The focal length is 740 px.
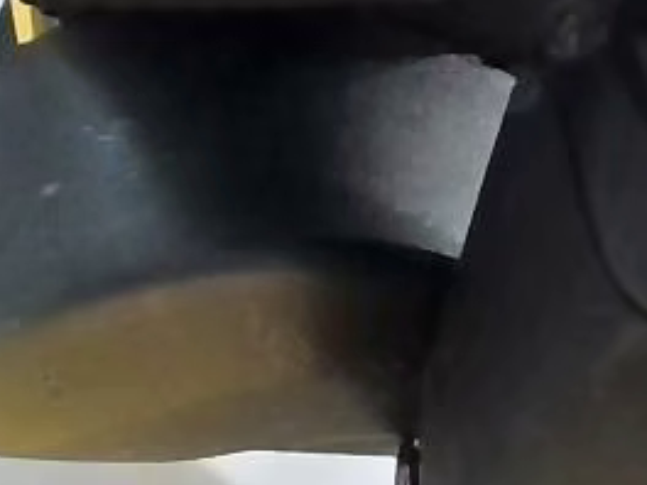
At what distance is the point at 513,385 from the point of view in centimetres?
7.0

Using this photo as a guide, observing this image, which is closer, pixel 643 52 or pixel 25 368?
pixel 643 52

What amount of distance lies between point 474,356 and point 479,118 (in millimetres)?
28

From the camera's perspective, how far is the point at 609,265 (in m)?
0.059

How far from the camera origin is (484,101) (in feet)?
0.278

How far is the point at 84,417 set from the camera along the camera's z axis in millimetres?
100

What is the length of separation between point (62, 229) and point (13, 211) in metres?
0.010

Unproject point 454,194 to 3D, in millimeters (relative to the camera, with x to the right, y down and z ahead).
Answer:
(15, -5, 81)

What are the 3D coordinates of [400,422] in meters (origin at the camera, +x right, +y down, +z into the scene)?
(0.010, 0.023, 0.094)

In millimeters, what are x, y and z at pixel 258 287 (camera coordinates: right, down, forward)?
(-7, 5, 80)

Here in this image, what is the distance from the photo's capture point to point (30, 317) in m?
0.088

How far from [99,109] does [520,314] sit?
55 millimetres

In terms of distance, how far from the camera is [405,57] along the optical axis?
0.084 meters

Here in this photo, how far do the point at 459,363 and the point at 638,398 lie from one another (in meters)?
0.018

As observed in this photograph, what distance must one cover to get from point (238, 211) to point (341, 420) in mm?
32

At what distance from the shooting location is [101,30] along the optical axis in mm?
92

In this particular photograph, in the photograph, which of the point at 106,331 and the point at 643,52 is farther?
the point at 106,331

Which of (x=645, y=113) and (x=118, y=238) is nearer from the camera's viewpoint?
(x=645, y=113)

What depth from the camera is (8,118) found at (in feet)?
0.328

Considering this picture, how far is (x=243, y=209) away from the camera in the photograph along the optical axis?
0.264 feet
